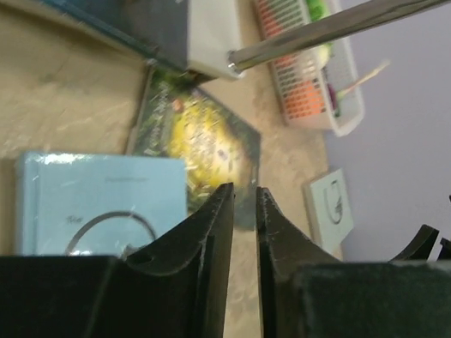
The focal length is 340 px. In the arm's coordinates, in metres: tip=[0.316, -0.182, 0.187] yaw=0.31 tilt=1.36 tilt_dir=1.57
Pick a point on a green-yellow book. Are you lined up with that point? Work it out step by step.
Green-yellow book: at (197, 125)
Spot straight below the gripper: (58, 216)
Offset right in the image ≈ 0.143 m
Offset up in the image ≈ 0.121 m
Image right, in the arm's axes = (cos(yaw), sin(yaw)) = (cos(0.31), sin(0.31)) = (0.952, 0.305)
Image up, in the arm's axes = (-sin(yaw), cos(yaw)) = (-0.305, 0.952)
Move = offset right · image right + offset up · image up = 0.143 · (0.952, 0.305) + 0.121 · (-0.305, 0.952) = (0.099, 0.159) m
New position = tip + move = (0.316, -0.182) + (0.099, 0.159) = (0.415, -0.023) m
Distance to move = √(0.099² + 0.159²) = 0.187 m
Lined up (within 0.02 m)? 0.187 ≥ 0.02, so no
